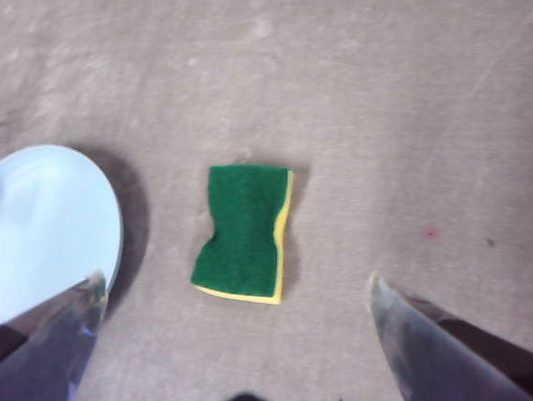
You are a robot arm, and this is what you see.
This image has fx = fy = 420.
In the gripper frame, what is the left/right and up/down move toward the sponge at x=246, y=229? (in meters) 0.006 to the right; 0.059 down
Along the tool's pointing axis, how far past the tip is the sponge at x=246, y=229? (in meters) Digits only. 0.170
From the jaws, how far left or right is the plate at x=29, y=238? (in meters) 0.204 to the left
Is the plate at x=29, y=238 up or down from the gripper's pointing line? down
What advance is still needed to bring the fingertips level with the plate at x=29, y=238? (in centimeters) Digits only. 26.2
